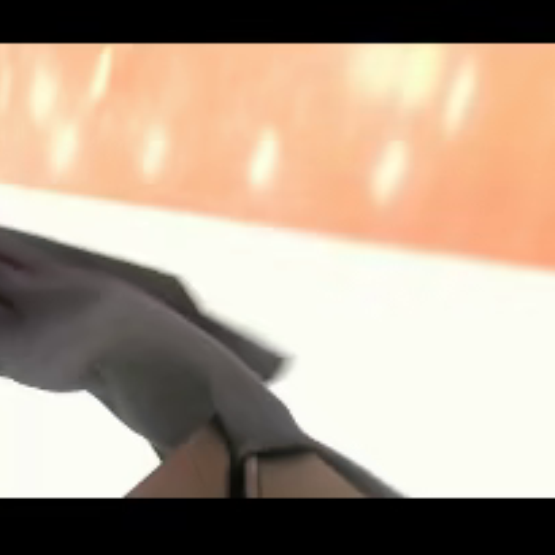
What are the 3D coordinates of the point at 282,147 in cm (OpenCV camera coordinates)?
(0.6, -15.9, 76.8)

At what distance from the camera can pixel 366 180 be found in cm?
72.3

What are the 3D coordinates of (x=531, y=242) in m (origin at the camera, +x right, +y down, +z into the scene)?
(0.262, -0.036, 0.667)

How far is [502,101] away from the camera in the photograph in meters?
0.656

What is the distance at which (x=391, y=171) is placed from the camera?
715 millimetres

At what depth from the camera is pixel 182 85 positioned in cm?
82.1

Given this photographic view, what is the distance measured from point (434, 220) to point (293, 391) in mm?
246

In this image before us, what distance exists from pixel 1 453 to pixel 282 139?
1.686 feet

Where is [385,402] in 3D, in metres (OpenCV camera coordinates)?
(0.109, 0.126, 0.628)

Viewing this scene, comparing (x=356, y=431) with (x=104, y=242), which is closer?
(x=356, y=431)

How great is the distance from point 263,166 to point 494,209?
0.906 feet

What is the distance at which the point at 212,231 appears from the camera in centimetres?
80.9

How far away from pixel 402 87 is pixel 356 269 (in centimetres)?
20.2

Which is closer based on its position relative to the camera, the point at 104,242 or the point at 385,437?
the point at 385,437

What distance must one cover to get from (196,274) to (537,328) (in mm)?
391

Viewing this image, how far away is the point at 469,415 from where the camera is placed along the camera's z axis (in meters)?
0.600

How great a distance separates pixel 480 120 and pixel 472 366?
25.5 cm

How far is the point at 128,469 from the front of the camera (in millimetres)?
670

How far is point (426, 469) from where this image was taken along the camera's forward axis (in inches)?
23.22

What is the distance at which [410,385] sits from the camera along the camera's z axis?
628 millimetres
